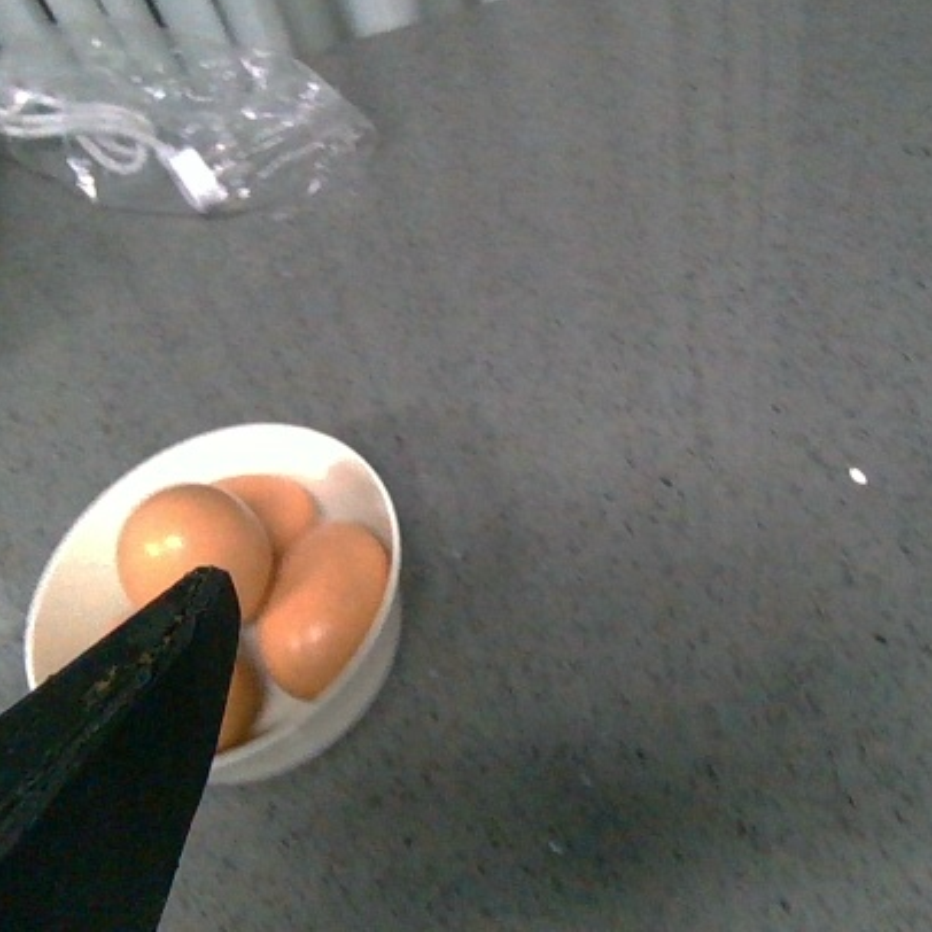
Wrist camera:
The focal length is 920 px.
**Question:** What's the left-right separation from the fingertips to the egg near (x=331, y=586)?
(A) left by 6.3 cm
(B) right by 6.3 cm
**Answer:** (A)

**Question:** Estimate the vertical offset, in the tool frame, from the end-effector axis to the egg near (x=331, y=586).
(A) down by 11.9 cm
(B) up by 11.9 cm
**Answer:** (A)

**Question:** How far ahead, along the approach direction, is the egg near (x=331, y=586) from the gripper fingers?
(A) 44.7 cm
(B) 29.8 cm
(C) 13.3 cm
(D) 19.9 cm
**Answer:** (C)

